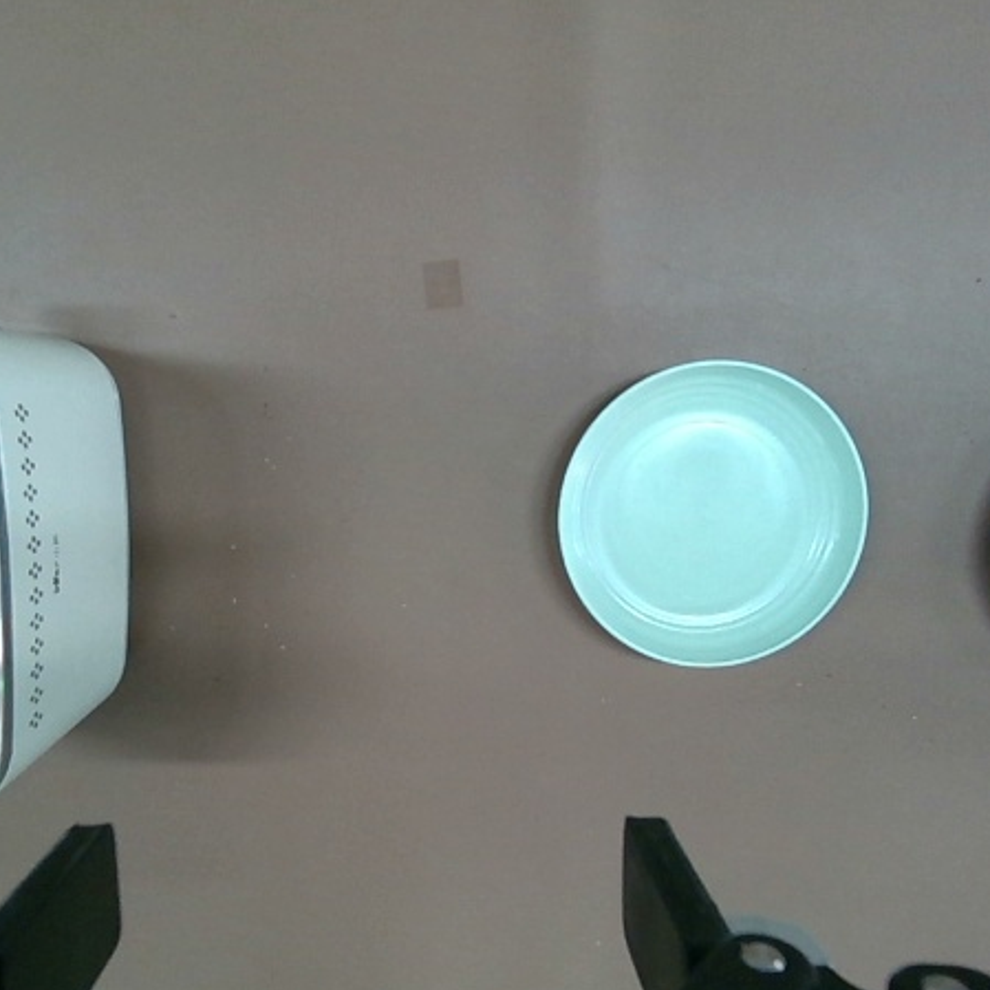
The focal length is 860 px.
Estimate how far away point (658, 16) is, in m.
0.529
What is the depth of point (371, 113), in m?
0.538
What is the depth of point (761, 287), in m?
0.550
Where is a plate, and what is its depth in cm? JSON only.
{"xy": [715, 495], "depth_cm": 56.2}
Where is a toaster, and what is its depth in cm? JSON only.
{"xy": [9, 417], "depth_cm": 40.9}
